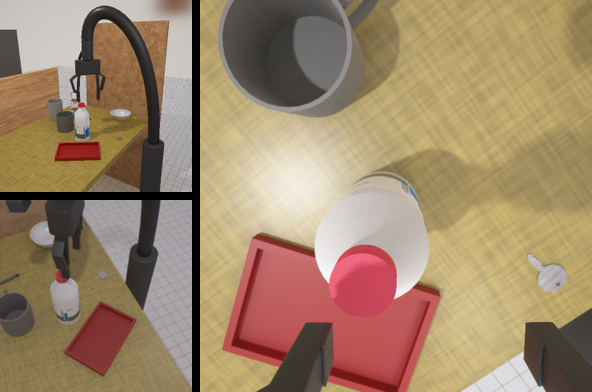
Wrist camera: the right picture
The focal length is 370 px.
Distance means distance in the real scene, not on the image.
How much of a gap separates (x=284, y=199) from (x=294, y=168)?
29mm

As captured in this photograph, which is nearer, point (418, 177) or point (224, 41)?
point (224, 41)

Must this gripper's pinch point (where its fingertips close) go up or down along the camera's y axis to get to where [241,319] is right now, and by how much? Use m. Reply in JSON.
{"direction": "down", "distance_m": 0.059}

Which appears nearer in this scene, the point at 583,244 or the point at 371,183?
the point at 371,183

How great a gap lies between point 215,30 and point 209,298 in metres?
0.24

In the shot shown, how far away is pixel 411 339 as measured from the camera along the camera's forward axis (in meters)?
0.35

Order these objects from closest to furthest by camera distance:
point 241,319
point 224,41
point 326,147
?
point 224,41 < point 326,147 < point 241,319

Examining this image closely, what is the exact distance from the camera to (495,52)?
1.011ft

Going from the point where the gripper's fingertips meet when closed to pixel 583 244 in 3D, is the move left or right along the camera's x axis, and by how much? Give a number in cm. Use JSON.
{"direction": "right", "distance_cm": 15.9}

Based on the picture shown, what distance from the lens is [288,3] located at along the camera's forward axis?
0.27 metres

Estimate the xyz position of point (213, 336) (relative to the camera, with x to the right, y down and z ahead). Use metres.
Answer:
(-0.177, 0.137, 0.355)

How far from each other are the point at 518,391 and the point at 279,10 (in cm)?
114.1

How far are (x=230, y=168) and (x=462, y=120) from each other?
0.21 meters

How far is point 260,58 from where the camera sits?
11.52 inches

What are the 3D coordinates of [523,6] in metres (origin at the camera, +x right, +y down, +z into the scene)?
(0.105, -0.157, 0.302)

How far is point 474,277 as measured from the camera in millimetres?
342

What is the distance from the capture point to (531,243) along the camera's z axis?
33.6 cm

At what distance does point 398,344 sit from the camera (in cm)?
35.1

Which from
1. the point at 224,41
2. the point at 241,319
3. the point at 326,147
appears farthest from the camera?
the point at 241,319

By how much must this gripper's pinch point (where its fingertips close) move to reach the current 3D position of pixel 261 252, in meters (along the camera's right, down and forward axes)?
(-0.137, -0.007, 0.189)

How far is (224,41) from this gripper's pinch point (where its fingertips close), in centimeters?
21.6

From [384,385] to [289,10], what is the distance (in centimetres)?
34.1

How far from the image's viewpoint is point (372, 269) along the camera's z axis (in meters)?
0.16

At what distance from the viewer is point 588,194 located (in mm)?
327

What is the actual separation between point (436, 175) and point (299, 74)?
14.5 cm

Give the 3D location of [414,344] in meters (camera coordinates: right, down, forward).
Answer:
(0.017, 0.138, 0.341)

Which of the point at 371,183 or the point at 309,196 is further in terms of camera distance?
the point at 309,196
